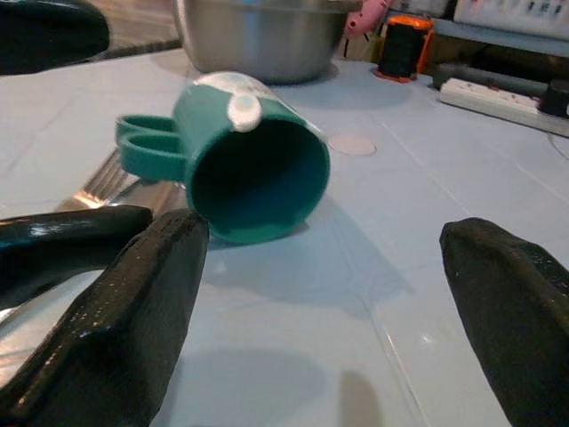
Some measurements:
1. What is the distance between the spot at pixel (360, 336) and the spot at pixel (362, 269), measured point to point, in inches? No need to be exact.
Around 2 inches
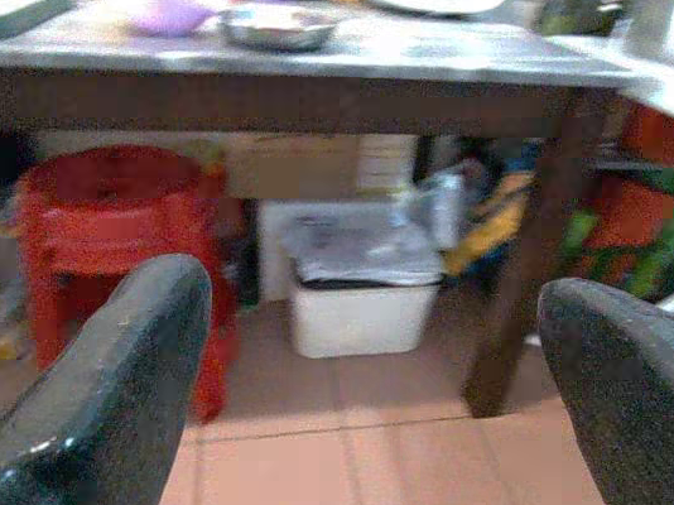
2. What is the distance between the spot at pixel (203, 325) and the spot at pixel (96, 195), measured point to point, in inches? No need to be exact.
Around 33 inches
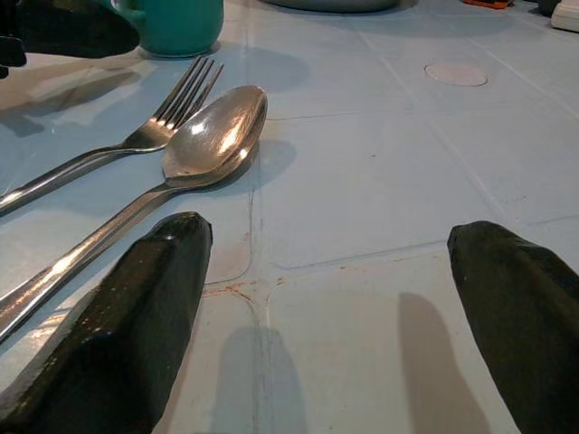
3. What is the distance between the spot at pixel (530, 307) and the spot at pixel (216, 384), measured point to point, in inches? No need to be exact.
Around 3 inches
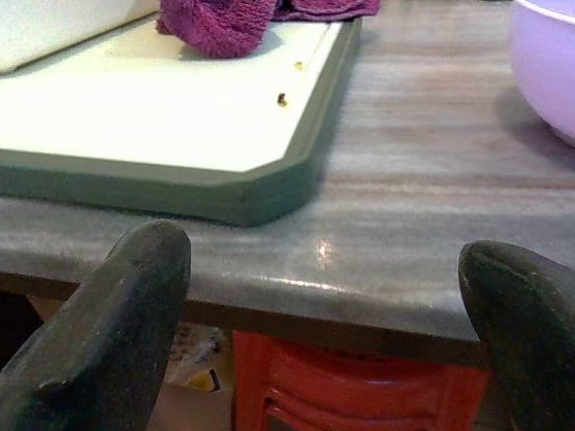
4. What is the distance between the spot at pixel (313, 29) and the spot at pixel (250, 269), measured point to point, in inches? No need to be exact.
Around 8 inches
